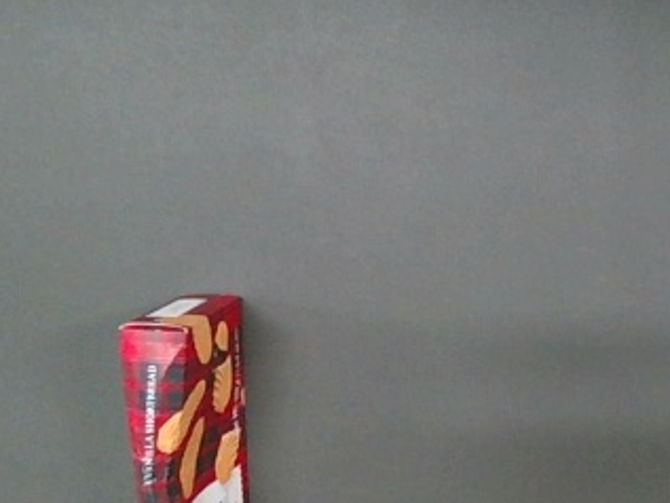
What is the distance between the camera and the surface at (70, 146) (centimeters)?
56.5
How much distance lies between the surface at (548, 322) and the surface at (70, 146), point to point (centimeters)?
32.9
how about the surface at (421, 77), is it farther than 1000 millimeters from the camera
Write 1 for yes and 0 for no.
0
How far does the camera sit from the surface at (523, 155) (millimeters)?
522
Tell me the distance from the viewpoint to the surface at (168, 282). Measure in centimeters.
56.4
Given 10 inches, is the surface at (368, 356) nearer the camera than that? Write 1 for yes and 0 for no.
0
